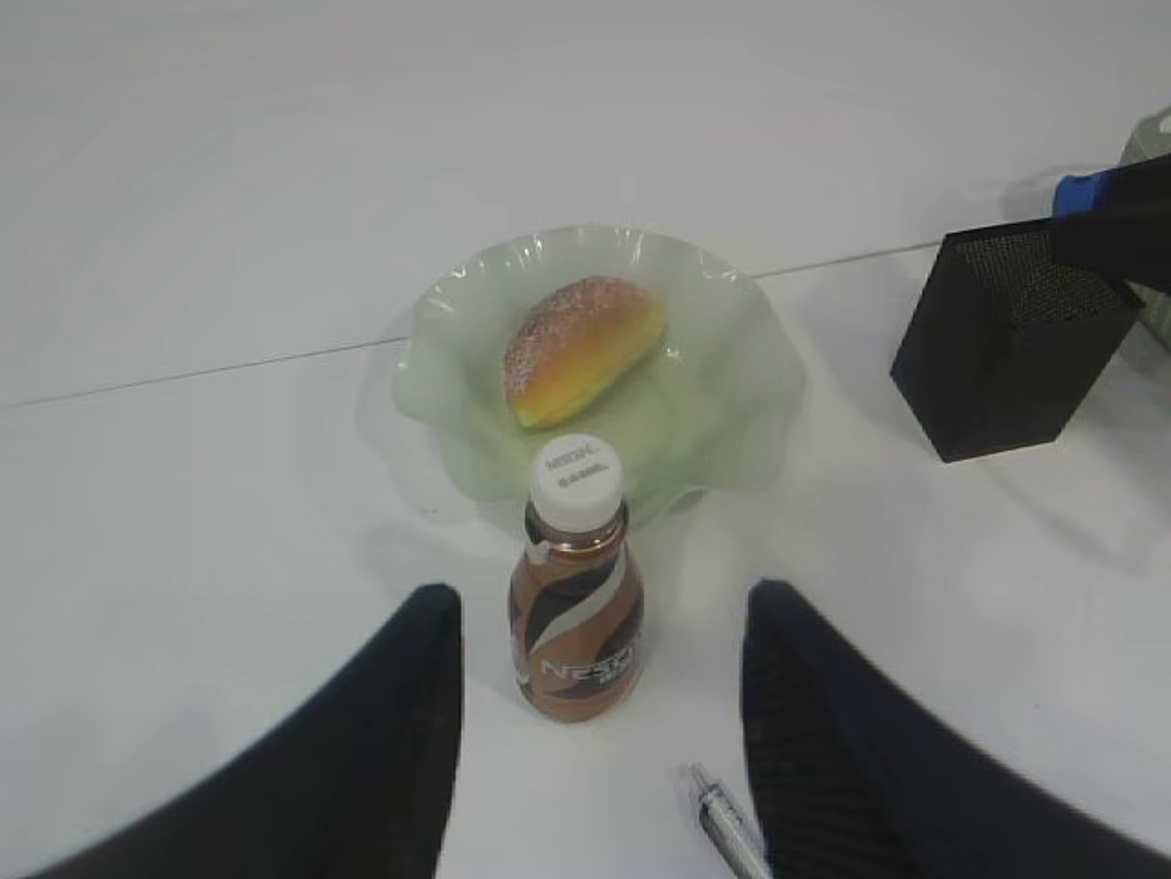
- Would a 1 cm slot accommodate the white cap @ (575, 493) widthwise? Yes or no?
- no
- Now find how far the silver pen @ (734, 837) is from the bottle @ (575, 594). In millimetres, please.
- roughly 134 mm
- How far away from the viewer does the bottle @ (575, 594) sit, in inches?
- roughly 13.1 in
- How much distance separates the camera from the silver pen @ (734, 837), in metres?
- roughly 0.376 m
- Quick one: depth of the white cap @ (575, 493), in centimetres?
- roughly 29.8 cm
